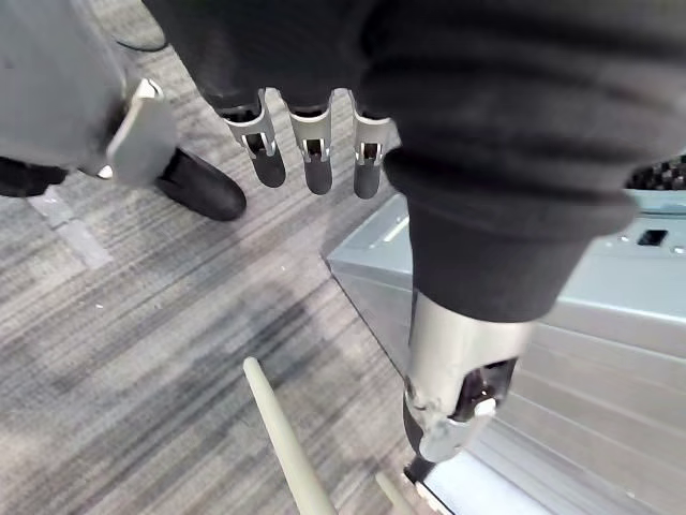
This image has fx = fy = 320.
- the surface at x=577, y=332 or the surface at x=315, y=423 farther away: the surface at x=315, y=423
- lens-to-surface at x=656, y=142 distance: 41 mm
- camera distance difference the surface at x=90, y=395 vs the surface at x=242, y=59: 356 mm
